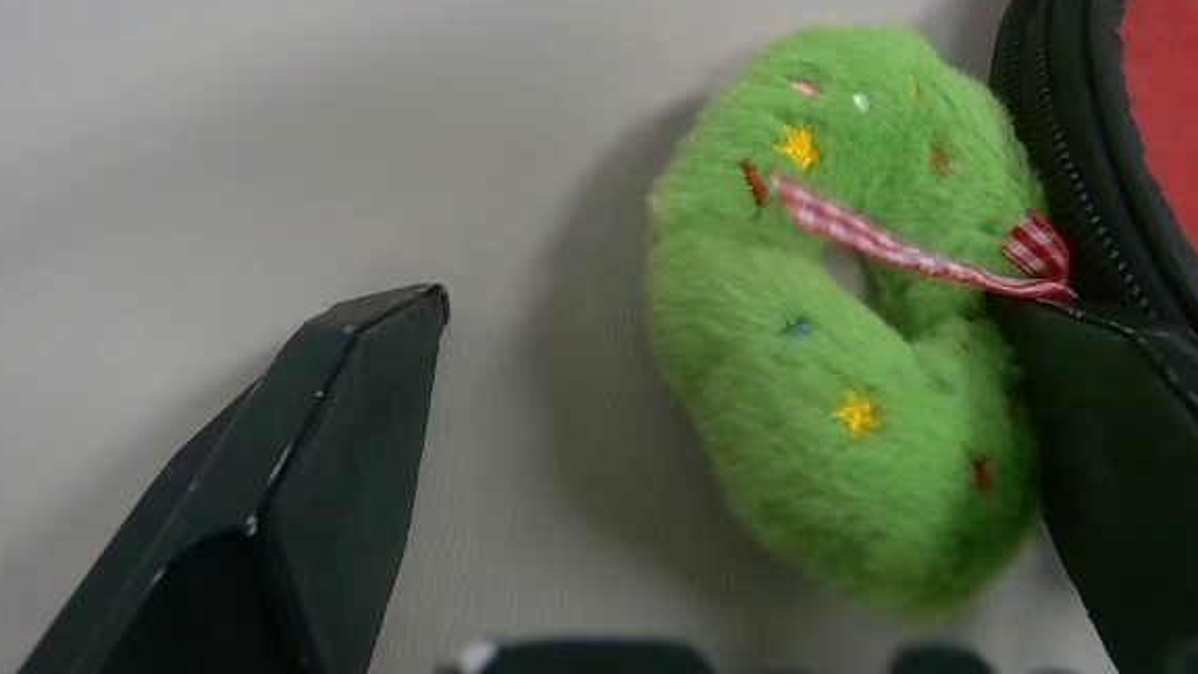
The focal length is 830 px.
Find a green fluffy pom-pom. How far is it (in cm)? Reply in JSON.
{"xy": [864, 427], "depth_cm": 8.6}
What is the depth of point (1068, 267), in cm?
10.5
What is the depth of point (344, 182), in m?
0.113
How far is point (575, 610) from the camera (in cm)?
9.3
